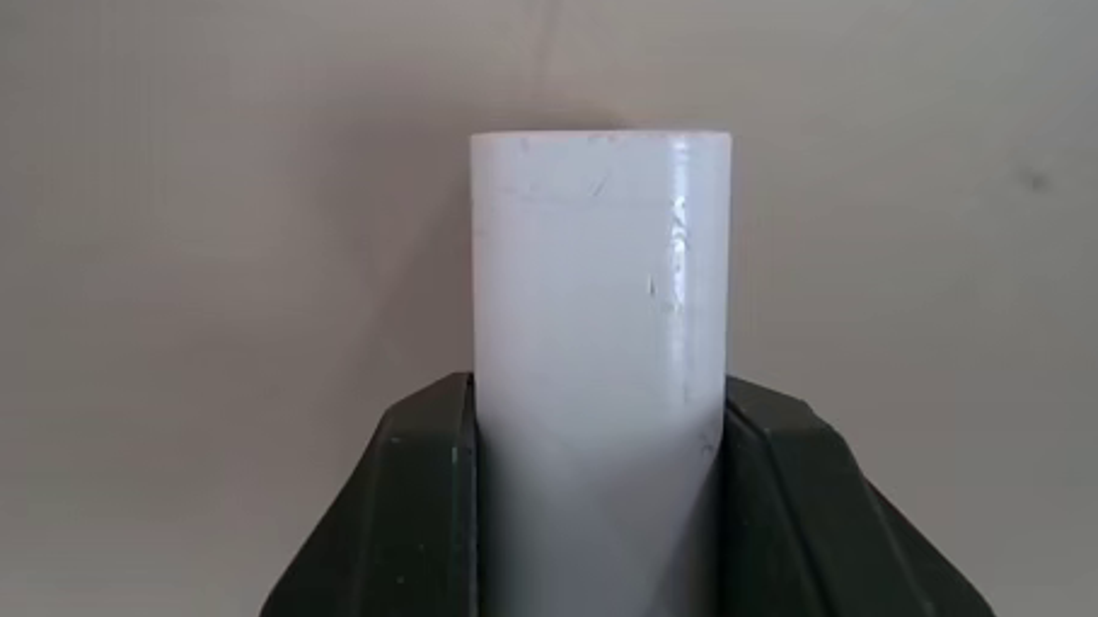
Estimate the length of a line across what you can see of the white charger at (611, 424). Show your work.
True span ≈ 2.2 cm
Edges: (477, 424), (721, 424)
Apparent span = 721 − 477 = 244 px
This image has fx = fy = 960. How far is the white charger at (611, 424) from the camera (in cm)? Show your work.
Distance from the camera = focal length × true span / apparent span = 960 × 2.2 / 244 = 8.7 cm
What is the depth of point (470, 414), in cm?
9.1
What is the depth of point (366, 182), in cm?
10.5
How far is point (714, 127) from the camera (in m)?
0.108
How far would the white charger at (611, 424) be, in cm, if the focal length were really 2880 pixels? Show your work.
Distance from the camera = focal length × true span / apparent span = 2880 × 2.2 / 244 = 26.0 cm
